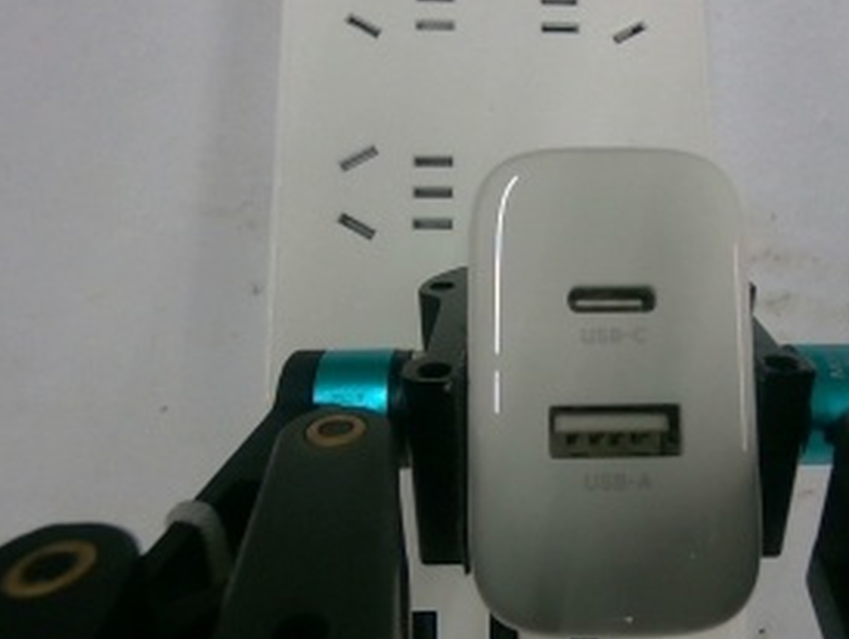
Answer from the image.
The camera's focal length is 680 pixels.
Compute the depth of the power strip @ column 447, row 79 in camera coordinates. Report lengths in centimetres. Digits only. 13.3
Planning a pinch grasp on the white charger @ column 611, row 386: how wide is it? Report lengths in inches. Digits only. 1.3
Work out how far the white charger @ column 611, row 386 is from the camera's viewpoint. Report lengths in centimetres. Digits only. 8.1
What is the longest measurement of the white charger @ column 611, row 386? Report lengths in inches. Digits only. 2.3
